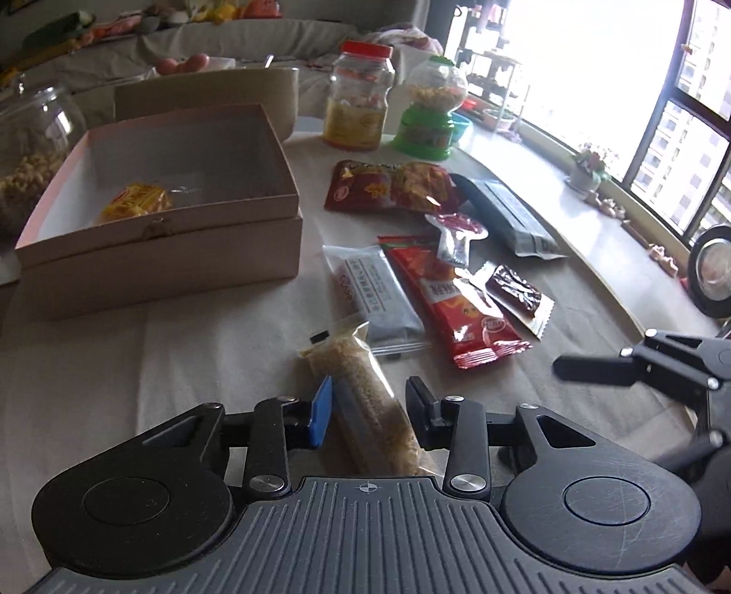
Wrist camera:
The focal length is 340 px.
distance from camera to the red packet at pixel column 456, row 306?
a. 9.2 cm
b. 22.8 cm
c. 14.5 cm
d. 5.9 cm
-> b
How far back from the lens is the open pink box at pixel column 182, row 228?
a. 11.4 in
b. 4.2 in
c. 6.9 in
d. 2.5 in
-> c
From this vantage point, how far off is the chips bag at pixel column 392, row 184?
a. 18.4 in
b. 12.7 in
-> b
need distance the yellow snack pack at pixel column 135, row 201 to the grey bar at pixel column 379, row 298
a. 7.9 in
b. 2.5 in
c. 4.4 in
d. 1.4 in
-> a
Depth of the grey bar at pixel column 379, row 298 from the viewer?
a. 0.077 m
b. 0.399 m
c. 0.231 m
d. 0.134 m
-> c
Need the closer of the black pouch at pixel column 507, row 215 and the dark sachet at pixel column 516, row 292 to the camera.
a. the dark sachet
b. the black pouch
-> a
